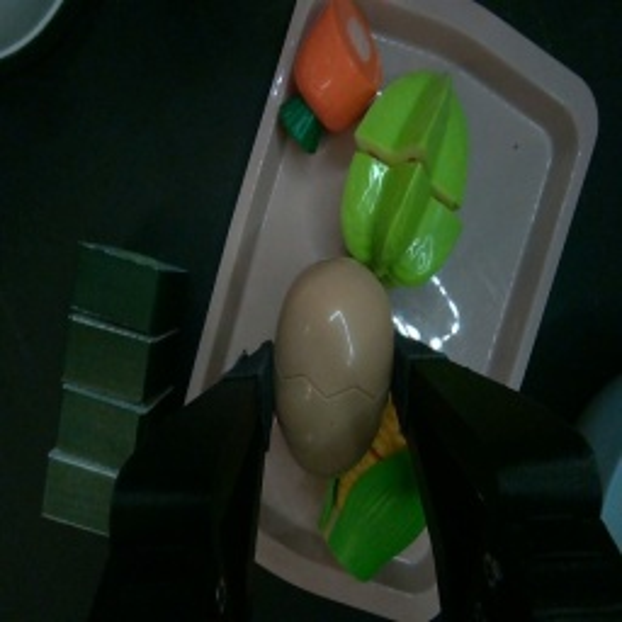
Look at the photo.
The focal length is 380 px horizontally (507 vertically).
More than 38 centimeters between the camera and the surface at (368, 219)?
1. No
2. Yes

1

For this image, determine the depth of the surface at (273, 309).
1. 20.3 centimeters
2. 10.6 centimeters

1

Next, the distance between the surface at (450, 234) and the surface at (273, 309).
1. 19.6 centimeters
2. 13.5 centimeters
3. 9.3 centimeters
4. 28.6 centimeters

3

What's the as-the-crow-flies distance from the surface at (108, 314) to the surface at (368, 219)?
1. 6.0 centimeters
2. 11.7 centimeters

2

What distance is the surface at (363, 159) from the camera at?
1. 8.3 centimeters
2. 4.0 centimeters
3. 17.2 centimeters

3

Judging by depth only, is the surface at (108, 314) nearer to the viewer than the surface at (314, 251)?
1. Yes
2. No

1

